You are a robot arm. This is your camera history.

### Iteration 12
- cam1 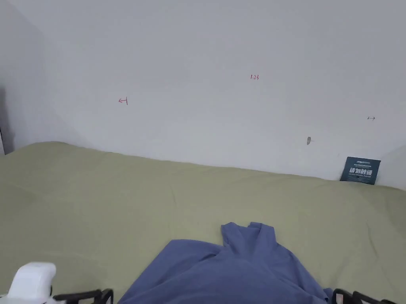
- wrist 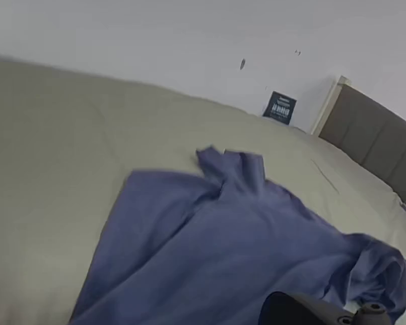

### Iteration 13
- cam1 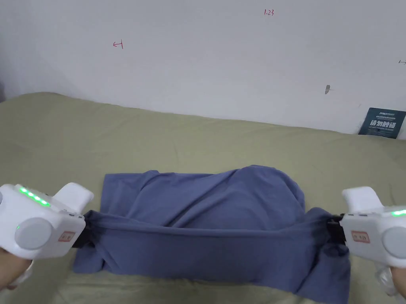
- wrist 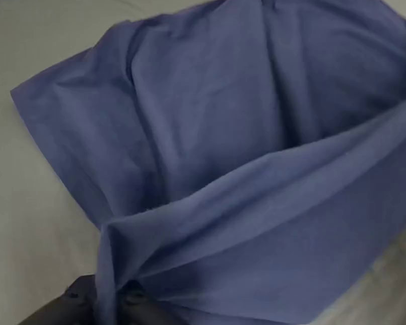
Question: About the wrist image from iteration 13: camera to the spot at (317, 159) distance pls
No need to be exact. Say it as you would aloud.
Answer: Twenty centimetres

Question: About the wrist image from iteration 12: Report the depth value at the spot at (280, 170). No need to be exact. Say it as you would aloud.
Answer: Seventy-seven centimetres

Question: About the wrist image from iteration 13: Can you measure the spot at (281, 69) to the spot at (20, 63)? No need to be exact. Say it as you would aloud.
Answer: Thirty-two centimetres

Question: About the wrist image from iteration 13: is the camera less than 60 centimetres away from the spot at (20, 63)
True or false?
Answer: True

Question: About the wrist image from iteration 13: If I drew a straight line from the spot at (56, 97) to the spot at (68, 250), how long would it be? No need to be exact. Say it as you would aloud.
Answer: Fifteen centimetres

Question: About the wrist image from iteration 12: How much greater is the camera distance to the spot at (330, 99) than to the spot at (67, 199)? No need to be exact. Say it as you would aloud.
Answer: One hundred thirteen centimetres

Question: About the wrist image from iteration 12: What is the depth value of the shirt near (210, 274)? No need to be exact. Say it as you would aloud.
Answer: Thirty-three centimetres

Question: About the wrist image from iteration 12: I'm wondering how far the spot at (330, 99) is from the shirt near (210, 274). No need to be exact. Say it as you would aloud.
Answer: One hundred forty-one centimetres

